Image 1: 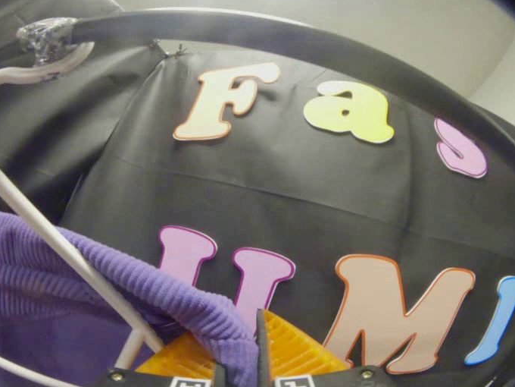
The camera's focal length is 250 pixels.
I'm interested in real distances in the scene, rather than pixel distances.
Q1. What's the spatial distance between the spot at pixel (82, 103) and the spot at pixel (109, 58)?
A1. 9.8 inches

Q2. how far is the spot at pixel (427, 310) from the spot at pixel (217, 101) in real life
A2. 31.0 inches

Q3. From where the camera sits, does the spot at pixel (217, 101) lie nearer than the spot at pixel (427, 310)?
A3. no

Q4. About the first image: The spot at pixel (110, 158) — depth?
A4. 23.6 inches

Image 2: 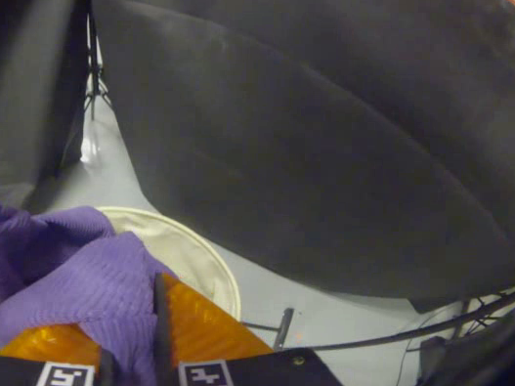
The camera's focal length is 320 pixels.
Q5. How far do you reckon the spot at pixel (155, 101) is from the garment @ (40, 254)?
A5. 19.3 inches

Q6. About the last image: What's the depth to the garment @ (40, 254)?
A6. 4.8 inches

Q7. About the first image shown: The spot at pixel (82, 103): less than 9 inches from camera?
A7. no

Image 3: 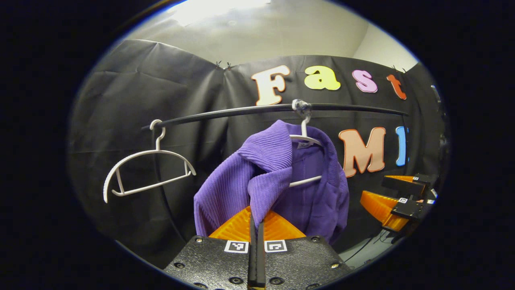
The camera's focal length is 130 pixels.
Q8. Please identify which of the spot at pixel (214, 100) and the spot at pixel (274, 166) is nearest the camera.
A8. the spot at pixel (274, 166)

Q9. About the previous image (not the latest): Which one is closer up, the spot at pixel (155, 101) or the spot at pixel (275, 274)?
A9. the spot at pixel (155, 101)

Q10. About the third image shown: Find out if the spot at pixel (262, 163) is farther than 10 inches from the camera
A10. no

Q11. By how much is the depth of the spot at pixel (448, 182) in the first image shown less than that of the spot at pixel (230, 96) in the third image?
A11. 15.7 inches

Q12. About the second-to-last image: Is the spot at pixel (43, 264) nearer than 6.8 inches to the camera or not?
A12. yes

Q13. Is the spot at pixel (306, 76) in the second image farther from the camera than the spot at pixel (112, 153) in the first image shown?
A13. no

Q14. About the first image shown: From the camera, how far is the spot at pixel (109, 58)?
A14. 24.1 inches

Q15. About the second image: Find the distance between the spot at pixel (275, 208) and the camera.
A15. 24.8 inches

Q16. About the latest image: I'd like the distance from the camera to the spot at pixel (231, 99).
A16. 33.4 inches

